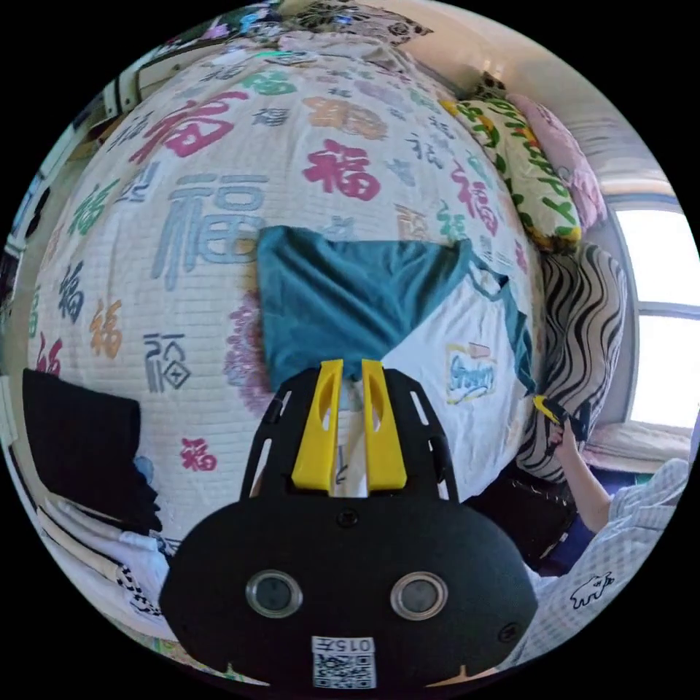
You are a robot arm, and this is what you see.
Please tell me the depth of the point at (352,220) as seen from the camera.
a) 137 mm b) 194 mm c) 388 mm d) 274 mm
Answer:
d
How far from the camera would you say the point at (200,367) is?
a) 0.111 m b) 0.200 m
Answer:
b
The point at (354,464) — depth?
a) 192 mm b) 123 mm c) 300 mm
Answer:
c
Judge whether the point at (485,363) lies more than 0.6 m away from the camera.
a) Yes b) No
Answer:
b
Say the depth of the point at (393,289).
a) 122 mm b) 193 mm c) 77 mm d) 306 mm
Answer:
d
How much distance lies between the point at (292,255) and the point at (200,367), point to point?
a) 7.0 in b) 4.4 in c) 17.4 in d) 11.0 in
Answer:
a
